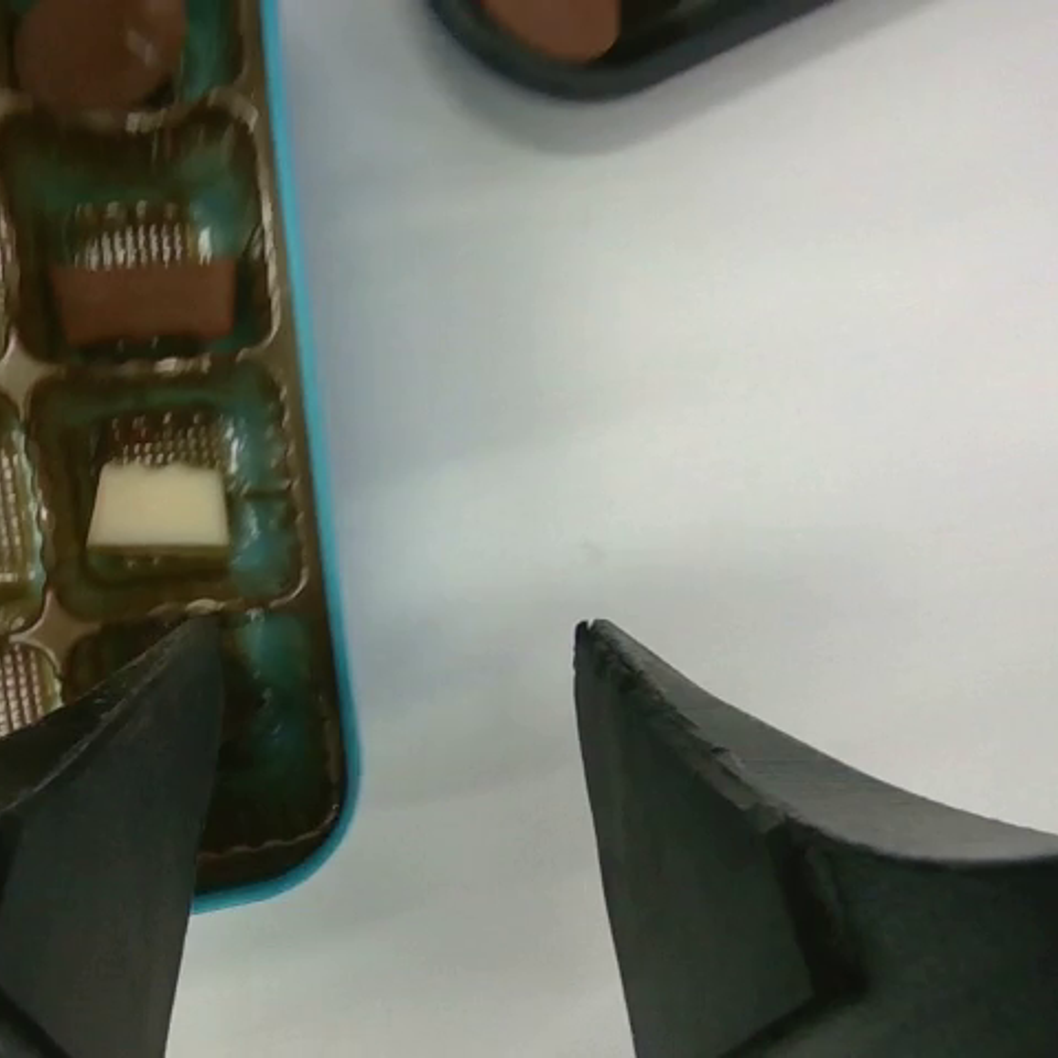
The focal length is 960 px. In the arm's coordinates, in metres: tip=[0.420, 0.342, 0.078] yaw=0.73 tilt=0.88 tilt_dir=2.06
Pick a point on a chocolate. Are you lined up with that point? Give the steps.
Chocolate: pixel (95, 45)
Spot straight below the gripper: (312, 594)
Error right in the image ~ -0.045 m
Error up in the image ~ 0.102 m
Image right, in the arm's axes = (cos(yaw), sin(yaw)) = (cos(0.73), sin(0.73)) = (0.745, 0.667)
Image up, in the arm's axes = (-sin(yaw), cos(yaw)) = (-0.667, 0.745)
Move = error right * image right + error up * image up = -0.045 * (0.745, 0.667) + 0.102 * (-0.667, 0.745) = (-0.102, 0.046) m
New position = tip + move = (0.420, 0.342) + (-0.102, 0.046) = (0.318, 0.388) m
Length of the move = sqrt((-0.102)**2 + 0.046**2) = 0.112 m
Lined up (within 0.02 m)? 0.112 >= 0.02, so no
